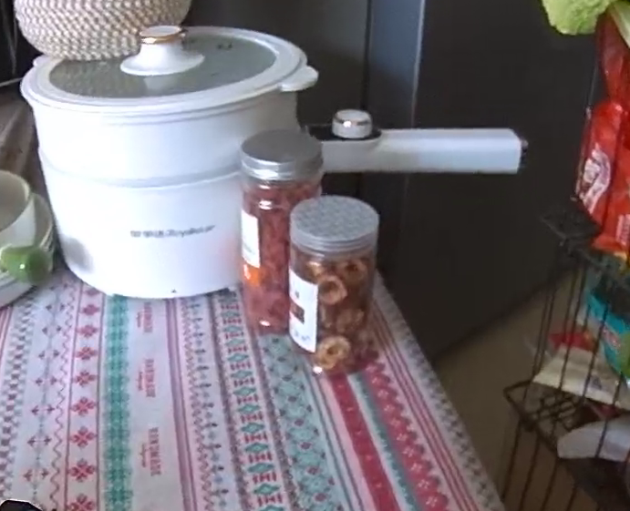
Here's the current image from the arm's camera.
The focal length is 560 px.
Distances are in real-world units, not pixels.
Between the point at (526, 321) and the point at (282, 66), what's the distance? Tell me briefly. I'd say 26.0 inches.
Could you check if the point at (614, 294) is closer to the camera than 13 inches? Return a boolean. False
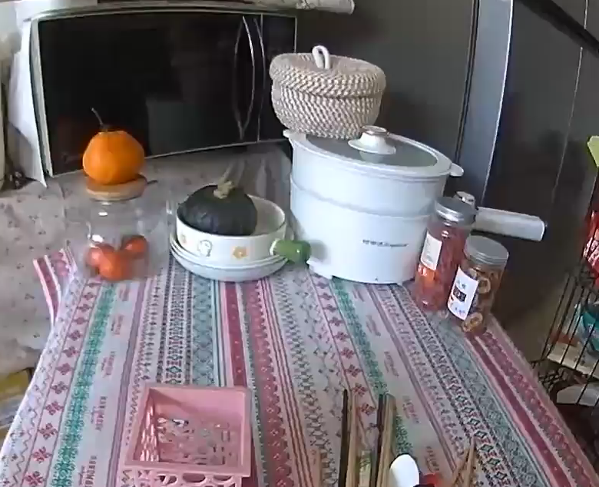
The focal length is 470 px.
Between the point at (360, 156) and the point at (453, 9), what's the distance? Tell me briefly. I'd say 15.6 inches.
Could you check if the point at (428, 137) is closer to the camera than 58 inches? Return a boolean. True
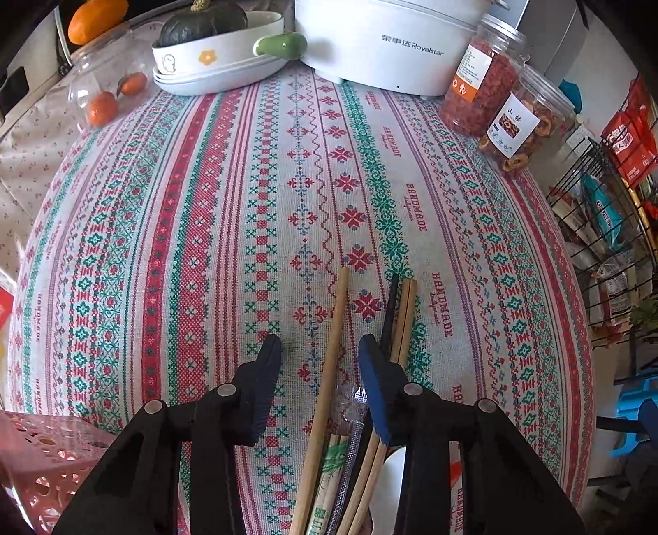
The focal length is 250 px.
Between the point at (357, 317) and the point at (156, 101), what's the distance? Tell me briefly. I'd say 12.9 inches.
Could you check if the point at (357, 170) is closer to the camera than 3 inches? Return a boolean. False
